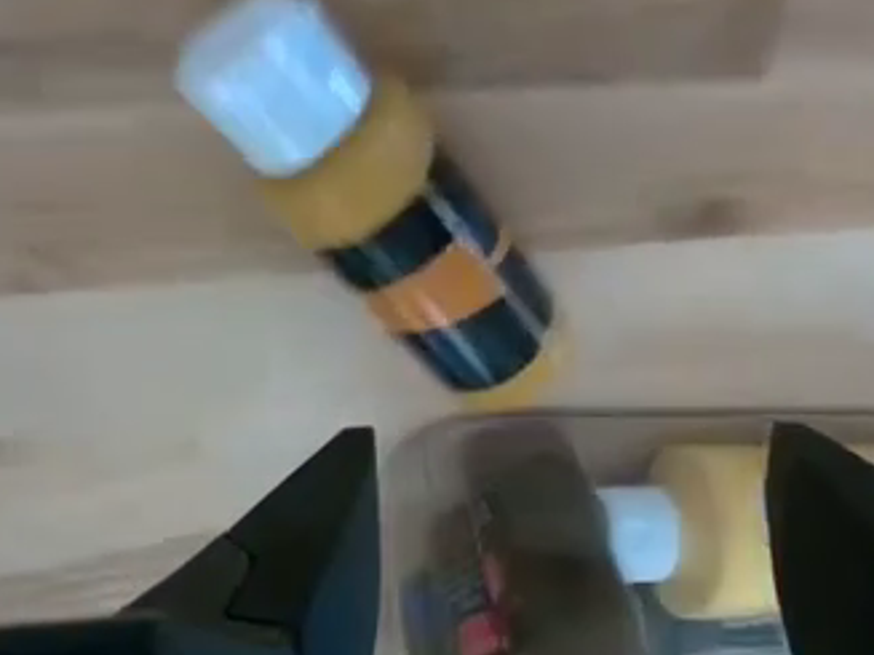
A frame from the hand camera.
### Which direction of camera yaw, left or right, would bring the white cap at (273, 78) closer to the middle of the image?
left

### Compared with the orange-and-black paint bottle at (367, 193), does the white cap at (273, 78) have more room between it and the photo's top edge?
no

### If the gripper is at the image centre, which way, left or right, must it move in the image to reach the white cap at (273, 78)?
left

